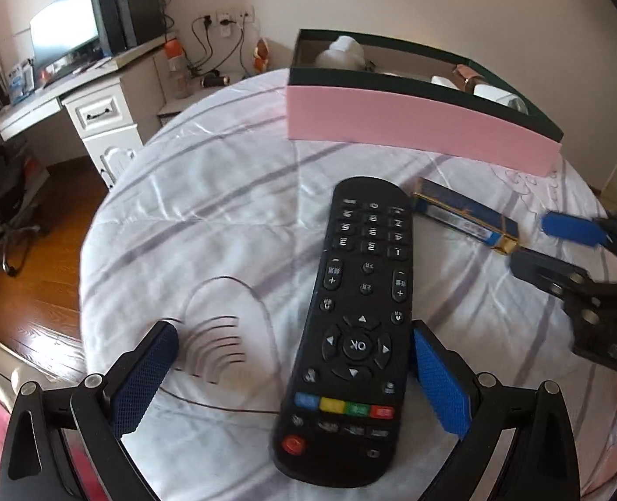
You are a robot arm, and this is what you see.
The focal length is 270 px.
**which one is more distant the surface at <464, 347> or the striped bed cover @ <206, 202>
Reply in plain English.**
Checking the surface at <464, 347> against the striped bed cover @ <206, 202>, the farther from the camera turns out to be the striped bed cover @ <206, 202>.

**camera to the surface at <365, 289> distance pls
(in cm) Reply in plain English.**
The surface at <365, 289> is at a depth of 10.8 cm.

**How far is the striped bed cover @ <206, 202> to the surface at <490, 266>? (in cm) Reply in plain English.**
Going straight from the striped bed cover @ <206, 202> to the surface at <490, 266> covers 17.0 cm.

**Next: the surface at <362, 165> or the surface at <490, 266>, which is closer to the camera? Reply in plain English.**
Between the surface at <362, 165> and the surface at <490, 266>, the lens is nearest to the surface at <490, 266>.

**Is the surface at <332, 282> nearer than 5 cm to the camera or not? True or false?**
False

**Give me the direct distance from the surface at <464, 347> to the surface at <332, 282>. (in cm) Reply in plain English.**
Measured in 3D, the distance from the surface at <464, 347> to the surface at <332, 282> is 7.0 cm.

**need distance the surface at <242, 59> to the surface at <365, 289>
(in cm) Reply in plain English.**
The surface at <365, 289> lies at a distance from the surface at <242, 59> of about 129.3 cm.

